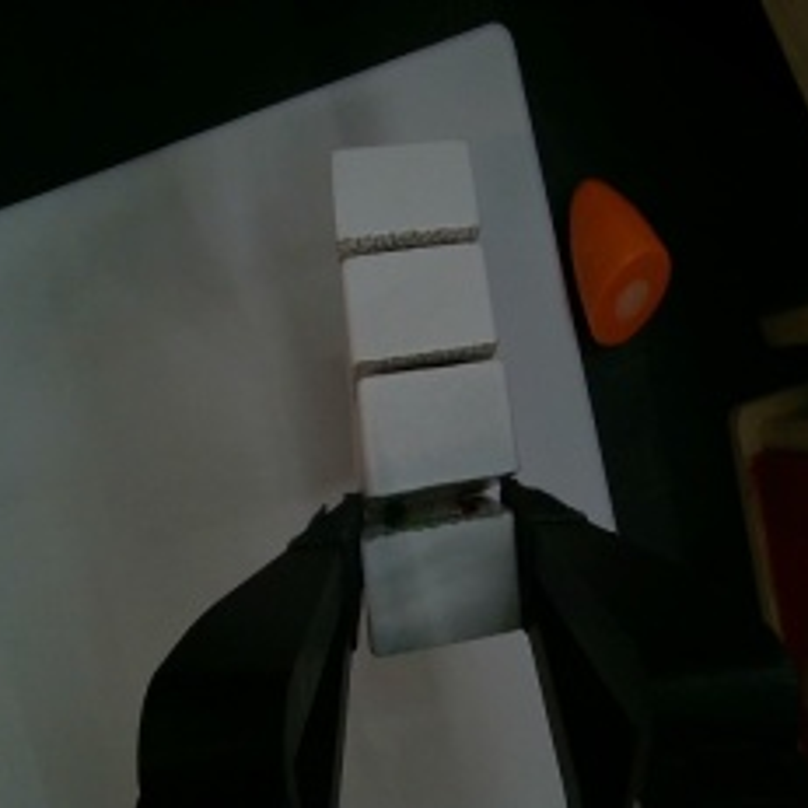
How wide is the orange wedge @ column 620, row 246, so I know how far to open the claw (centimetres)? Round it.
3 cm

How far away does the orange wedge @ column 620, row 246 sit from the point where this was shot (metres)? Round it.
0.18 m

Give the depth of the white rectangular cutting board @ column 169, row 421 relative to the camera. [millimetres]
184 mm

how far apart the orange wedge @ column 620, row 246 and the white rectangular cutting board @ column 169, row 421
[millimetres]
157 mm

